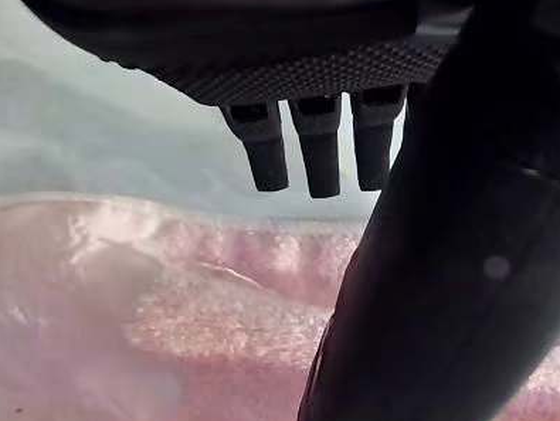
From this vantage point, how far off is the point at [214, 287], in centimetres? Leave out the unit. 20.9
Judging by depth only, is the point at [359, 292] nearer to the viewer than the point at [132, 101]? Yes.
By what amount is the point at [85, 68] deeper than the point at [486, 281], in centimetres? Leave out the unit. 26.8
Is it the case that the point at [494, 207] lies farther from the camera than the point at [57, 160]? No.
Calculate the distance from the point at [85, 68] to the point at [57, 160]. Give it in centimetres. Leave out the unit. 6.4
